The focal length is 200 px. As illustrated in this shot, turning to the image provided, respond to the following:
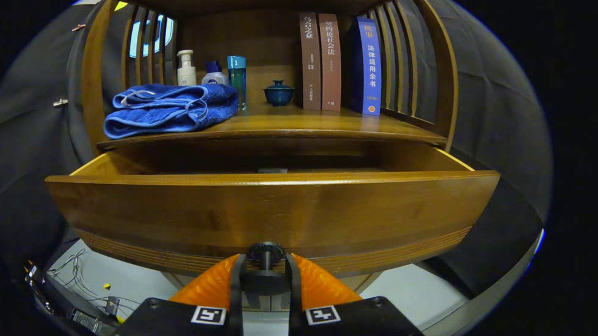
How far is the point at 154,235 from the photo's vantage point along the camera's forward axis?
12.1 centimetres

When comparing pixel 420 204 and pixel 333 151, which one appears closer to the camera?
pixel 420 204

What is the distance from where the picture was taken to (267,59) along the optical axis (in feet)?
1.474

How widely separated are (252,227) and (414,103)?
1.186 feet

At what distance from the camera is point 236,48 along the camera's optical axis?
1.384ft

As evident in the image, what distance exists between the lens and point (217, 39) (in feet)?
1.313

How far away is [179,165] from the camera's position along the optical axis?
310 mm

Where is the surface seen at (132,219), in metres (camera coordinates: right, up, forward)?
(-0.133, -0.047, 0.113)

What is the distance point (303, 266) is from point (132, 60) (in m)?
0.470

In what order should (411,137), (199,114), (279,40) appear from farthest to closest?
1. (279,40)
2. (411,137)
3. (199,114)

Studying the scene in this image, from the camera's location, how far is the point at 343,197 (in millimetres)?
125

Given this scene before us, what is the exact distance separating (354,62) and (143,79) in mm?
451

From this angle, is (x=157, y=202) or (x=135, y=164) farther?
(x=135, y=164)

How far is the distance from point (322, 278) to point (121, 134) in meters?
0.299

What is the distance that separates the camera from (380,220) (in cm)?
13.7

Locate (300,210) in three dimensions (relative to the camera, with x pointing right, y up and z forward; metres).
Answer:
(0.002, -0.032, 0.125)

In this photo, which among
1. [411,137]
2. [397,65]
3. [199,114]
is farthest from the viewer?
[397,65]

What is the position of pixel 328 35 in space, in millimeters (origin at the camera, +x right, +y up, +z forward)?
(73, 303, 308)

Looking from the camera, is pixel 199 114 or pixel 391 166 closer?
pixel 199 114

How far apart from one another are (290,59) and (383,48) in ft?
0.807

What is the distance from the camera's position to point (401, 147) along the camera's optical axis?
308 mm

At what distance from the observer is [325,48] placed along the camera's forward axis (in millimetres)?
324

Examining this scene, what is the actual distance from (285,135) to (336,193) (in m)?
0.114
